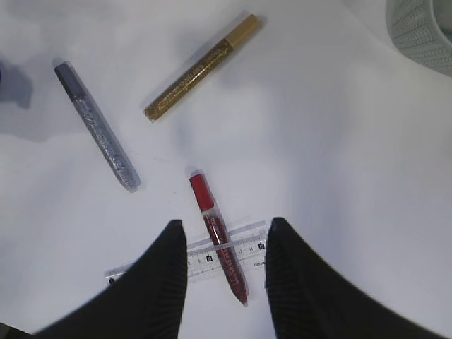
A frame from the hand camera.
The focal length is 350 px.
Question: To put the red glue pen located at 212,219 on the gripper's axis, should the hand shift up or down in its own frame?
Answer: Down.

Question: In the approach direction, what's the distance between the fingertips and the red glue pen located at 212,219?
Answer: 6.6 in.

